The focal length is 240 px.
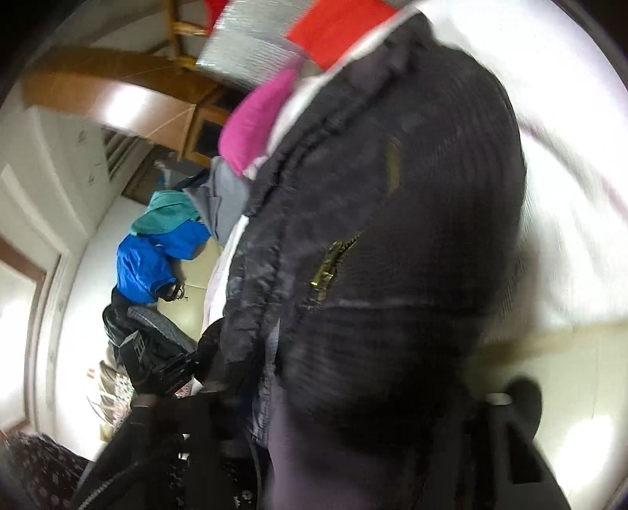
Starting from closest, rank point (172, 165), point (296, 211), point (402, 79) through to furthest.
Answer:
point (402, 79) < point (296, 211) < point (172, 165)

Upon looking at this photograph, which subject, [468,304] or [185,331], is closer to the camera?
[468,304]

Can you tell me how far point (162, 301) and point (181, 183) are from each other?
0.66 meters

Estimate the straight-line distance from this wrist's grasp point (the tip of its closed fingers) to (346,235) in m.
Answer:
0.08

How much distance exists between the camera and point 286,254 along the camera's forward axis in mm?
253

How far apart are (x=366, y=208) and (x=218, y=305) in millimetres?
599

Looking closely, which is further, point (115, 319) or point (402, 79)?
point (115, 319)

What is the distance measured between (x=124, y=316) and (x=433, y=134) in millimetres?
1153

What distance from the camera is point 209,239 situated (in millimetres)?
927

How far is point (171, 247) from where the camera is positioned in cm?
85.5

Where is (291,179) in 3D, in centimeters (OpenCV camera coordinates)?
(-3.8, -14.0, 32.8)

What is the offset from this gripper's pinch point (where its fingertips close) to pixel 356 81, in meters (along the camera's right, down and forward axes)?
(0.045, -0.265, 0.082)

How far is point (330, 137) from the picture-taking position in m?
0.27

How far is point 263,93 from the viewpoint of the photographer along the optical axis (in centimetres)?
60.5

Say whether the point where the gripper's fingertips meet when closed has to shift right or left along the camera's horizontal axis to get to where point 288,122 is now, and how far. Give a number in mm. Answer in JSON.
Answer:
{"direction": "left", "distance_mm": 97}

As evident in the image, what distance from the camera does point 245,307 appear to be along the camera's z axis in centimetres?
29.4

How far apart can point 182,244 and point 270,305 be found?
32.32 inches

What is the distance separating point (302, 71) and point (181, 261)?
3.442 ft

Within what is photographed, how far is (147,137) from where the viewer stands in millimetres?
1003

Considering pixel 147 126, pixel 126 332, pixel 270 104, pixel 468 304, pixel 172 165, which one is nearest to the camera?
pixel 468 304

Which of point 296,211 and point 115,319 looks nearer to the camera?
point 296,211

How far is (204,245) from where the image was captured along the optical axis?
2.987 feet

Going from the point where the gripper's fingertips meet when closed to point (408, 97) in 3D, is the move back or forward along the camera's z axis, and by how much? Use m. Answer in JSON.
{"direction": "forward", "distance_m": 0.028}

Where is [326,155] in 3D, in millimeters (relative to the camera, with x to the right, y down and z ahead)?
(10, -141, 258)

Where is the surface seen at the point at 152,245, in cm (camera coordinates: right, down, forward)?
(-68.0, -12.4, 81.6)

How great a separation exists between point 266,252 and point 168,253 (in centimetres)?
76.7

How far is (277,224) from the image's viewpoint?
30.6cm
